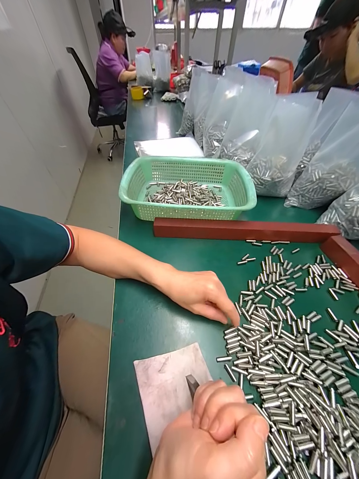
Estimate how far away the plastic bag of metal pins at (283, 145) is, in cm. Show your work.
Edge pixels: (302, 93), (262, 196)
Real span ~ 28.7 cm
Span in pixels = sqrt((302 - 262)**2 + (196 - 93)**2) = 110 px
Focal length ~ 170 px
Depth = focal length * real span / span in pixels = 170 * 28.7 / 110 = 44.4 cm
